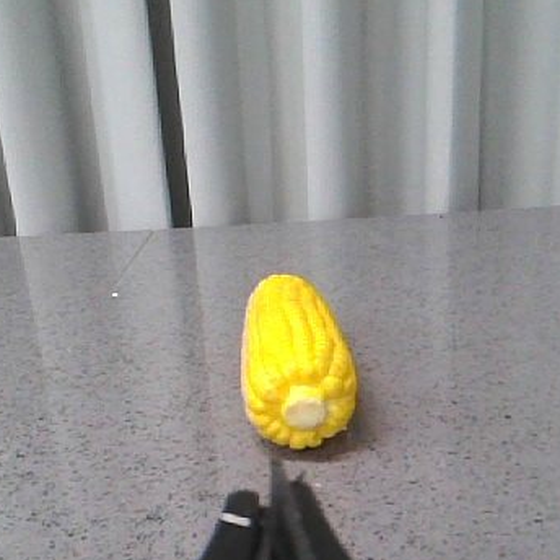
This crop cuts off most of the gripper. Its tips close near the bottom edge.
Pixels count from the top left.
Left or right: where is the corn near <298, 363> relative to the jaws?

right

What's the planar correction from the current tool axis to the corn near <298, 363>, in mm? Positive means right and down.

[12, 61]

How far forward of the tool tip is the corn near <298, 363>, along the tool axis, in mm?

213

